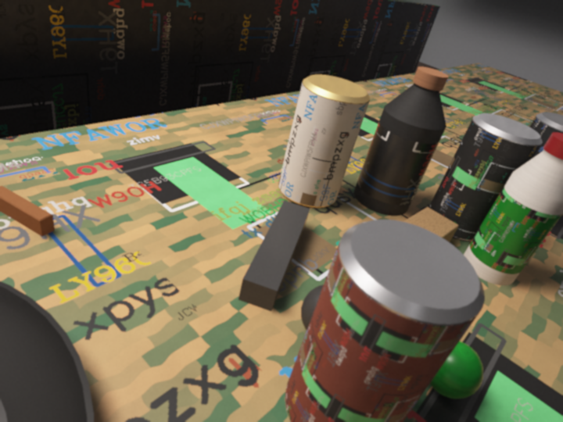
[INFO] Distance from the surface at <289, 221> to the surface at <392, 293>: 208 mm
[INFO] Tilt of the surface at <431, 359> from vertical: 0°
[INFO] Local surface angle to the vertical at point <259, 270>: 90°
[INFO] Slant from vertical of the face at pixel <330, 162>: 0°
